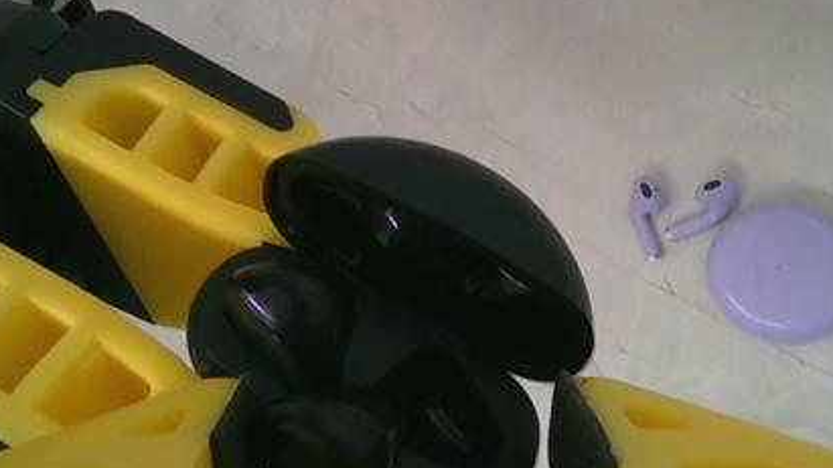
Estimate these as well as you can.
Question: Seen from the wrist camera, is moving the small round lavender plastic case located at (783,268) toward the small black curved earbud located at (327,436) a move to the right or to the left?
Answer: Left

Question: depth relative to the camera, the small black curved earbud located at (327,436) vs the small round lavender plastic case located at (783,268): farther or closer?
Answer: Closer

